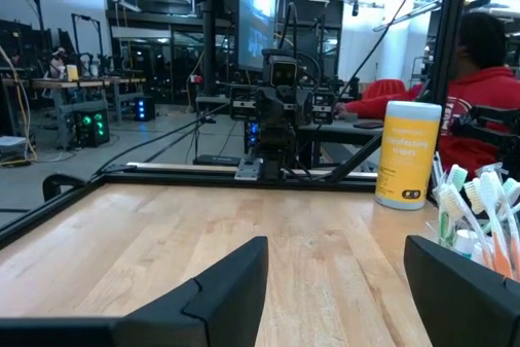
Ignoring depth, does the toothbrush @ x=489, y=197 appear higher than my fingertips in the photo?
yes
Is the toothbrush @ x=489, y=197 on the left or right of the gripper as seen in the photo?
right
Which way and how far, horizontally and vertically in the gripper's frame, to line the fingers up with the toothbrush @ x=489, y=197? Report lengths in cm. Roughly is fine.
16 right, 6 down
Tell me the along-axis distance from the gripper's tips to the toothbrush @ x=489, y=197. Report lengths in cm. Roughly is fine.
19
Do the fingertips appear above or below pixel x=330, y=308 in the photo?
above
